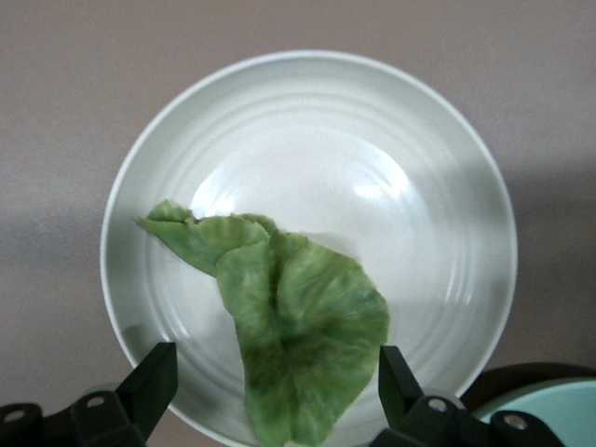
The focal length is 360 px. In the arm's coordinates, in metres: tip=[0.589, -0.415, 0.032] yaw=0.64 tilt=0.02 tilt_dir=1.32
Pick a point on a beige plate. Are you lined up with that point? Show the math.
Beige plate: at (419, 187)
Spot straight below the gripper: (279, 353)
Gap right in the picture ≈ 0.073 m
Gap up in the picture ≈ 0.080 m
Picture right, in the arm's axes = (cos(yaw), sin(yaw)) = (cos(0.64), sin(0.64)) = (0.802, 0.597)
Picture up, in the arm's axes = (-sin(yaw), cos(yaw)) = (-0.597, 0.802)
Move = gap right · picture right + gap up · picture up = 0.073 · (0.802, 0.597) + 0.080 · (-0.597, 0.802) = (0.011, 0.108) m
Target = tip + move = (0.589, -0.415) + (0.011, 0.108) = (0.600, -0.307) m
Length of the move = √(0.011² + 0.108²) = 0.109 m
Lined up (within 0.02 m)? 0.109 ≥ 0.02, so no
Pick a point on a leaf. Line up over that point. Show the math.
Leaf: at (298, 326)
Spot straight below the gripper: (279, 353)
Gap right in the picture ≈ 0.010 m
Gap up in the picture ≈ 0.013 m
Picture right, in the arm's axes = (cos(yaw), sin(yaw)) = (cos(0.64), sin(0.64)) = (0.802, 0.597)
Picture up, in the arm's axes = (-sin(yaw), cos(yaw)) = (-0.597, 0.802)
Move = gap right · picture right + gap up · picture up = 0.010 · (0.802, 0.597) + 0.013 · (-0.597, 0.802) = (0.000, 0.016) m
Target = tip + move = (0.589, -0.415) + (0.000, 0.016) = (0.589, -0.399) m
Length of the move = √(0.000² + 0.016²) = 0.016 m
Lined up before the move (within 0.02 m)? 0.016 < 0.02, so yes
